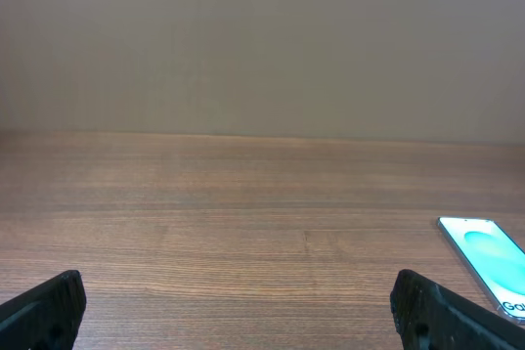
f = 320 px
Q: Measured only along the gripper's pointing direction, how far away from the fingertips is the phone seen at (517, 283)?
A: about 16.4 cm
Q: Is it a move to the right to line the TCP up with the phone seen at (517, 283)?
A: yes
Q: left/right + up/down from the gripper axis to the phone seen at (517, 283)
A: 27.6 cm right, 16.2 cm down
